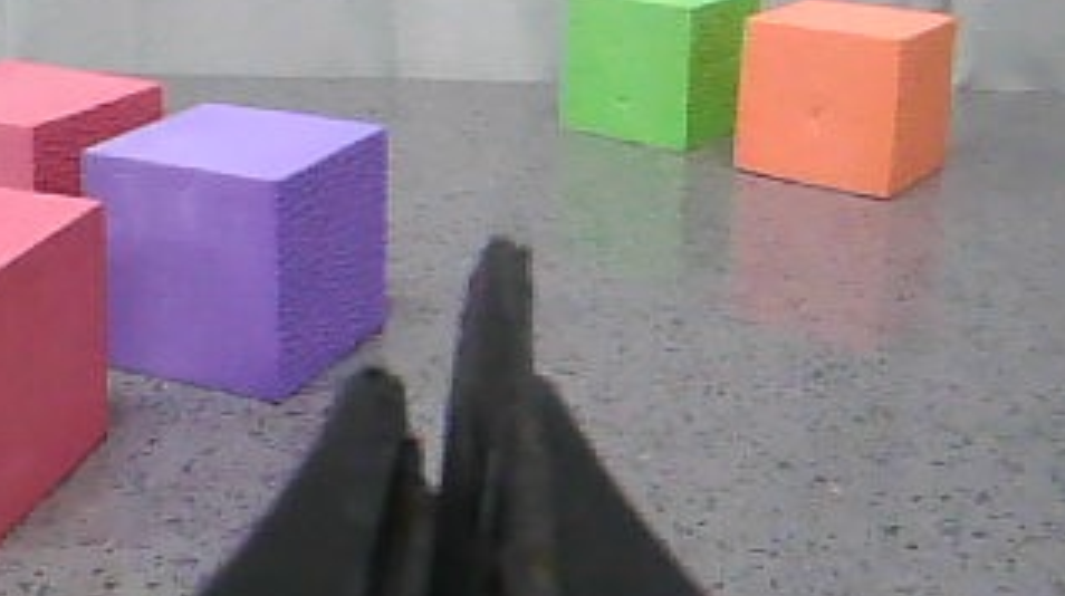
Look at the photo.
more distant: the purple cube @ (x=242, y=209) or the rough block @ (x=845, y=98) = rough block
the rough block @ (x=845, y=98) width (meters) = 0.082
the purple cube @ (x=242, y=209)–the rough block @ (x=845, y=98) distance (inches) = 10.8
